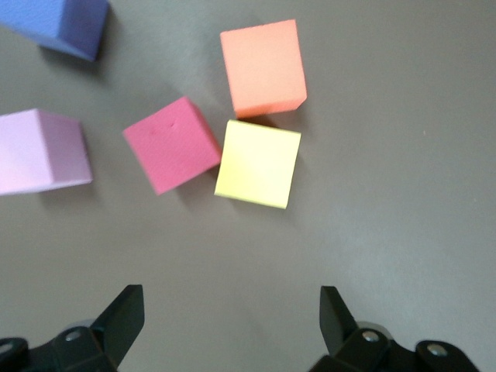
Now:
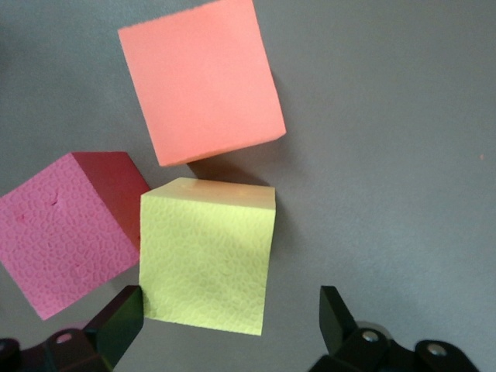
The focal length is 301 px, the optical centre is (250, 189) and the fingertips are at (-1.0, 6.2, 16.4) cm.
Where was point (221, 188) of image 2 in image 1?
[270, 127]
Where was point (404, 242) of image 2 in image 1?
[373, 184]
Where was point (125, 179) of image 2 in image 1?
[206, 122]
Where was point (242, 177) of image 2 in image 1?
[280, 127]
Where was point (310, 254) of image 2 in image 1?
[315, 184]
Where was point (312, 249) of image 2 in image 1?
[317, 181]
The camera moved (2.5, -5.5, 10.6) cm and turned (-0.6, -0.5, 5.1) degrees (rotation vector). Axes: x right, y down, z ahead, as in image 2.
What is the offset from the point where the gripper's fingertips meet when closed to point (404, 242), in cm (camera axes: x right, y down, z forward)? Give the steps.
In image 1: (373, 184)
Lens distortion: small
Corrected for the turn = (373, 184) rotated by (0.6, 0.5, -5.1) degrees = (375, 170)
Shift in y = 170 − 242 = -72 px
Pixels from centre = 170 − 189 = -19 px
Depth = (focal length × move down − pixels from centre × move ahead) / shift = (301 × (-5.5) − (-19) × 10.6) / (-72) = (-1655.5 − (-201.4)) / (-72) = -1454.1 / (-72) = 20.2 cm
Right of the camera = (x − centre x) × depth / focal length = (404 − 250) × 20.2 / 301 = 10.3 cm
Down from the camera = (y − centre y) × depth / focal length = (242 − 189) × 20.2 / 301 = 3.6 cm
From the fingertips = (right, down, depth) − fingertips = (10.3, 3.6, 20.2) − (-1.0, 6.2, 16.4) = (11.3, -2.6, 3.8) cm
If I closed now, would that point be between the fingertips? no
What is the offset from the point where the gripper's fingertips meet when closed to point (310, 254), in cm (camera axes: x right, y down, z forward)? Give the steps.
In image 1: (315, 184)
Lens distortion: small
Corrected for the turn = (315, 184) rotated by (0.6, 0.5, -5.1) degrees = (317, 175)
Shift in y = 175 − 254 = -79 px
Pixels from centre = 175 − 189 = -14 px
Depth = (focal length × move down − pixels from centre × move ahead) / shift = (301 × (-5.5) − (-14) × 10.6) / (-79) = (-1655.5 − (-148.4)) / (-79) = -1507.1 / (-79) = 19.1 cm
Right of the camera = (x − centre x) × depth / focal length = (310 − 250) × 19.1 / 301 = 3.8 cm
Down from the camera = (y − centre y) × depth / focal length = (254 − 189) × 19.1 / 301 = 4.1 cm
From the fingertips = (right, down, depth) − fingertips = (3.8, 4.1, 19.1) − (-1.0, 6.2, 16.4) = (4.8, -2.1, 2.7) cm
If I closed now, would that point be between the fingertips? no
